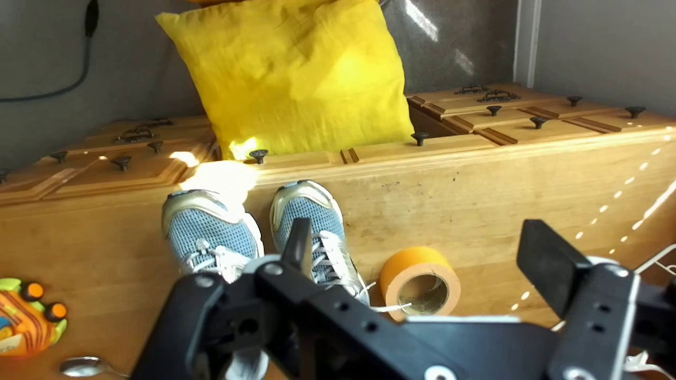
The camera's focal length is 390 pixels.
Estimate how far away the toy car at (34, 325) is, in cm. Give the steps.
Actual span ≈ 10.3 cm
Edge pixels: (34, 282), (34, 354)
Apparent span = 354 − 282 = 72 px
Depth = focal length × actual span / apparent span = 390 × 10.3 / 72 = 55.8 cm
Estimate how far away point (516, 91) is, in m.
1.086
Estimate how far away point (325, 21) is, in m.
0.702
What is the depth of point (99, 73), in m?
1.153
